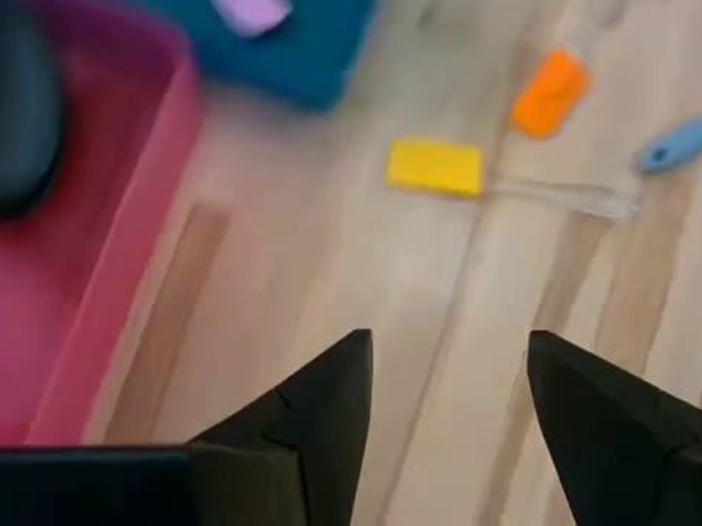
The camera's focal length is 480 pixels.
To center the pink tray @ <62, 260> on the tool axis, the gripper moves 0.202 m to the left and 0.029 m down.
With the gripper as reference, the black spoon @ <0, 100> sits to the left.
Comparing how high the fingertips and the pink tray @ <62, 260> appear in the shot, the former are lower.
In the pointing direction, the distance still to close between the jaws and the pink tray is 0.147 m.
